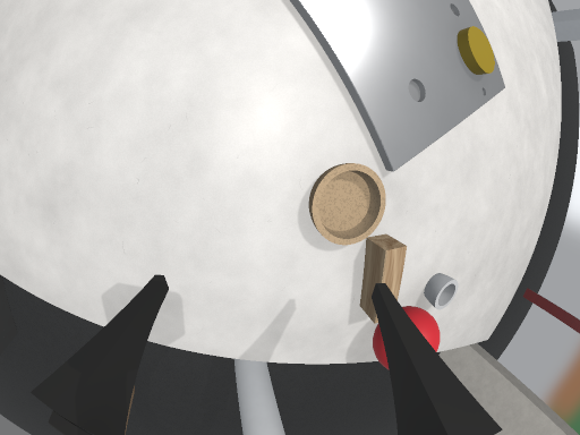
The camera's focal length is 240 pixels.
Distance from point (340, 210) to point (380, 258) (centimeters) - 5 centimeters
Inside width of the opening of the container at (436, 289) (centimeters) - 3 centimeters
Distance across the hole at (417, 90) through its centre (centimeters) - 2 centimeters
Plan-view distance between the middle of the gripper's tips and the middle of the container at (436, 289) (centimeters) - 20 centimeters
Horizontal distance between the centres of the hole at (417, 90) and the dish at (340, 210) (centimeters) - 10 centimeters
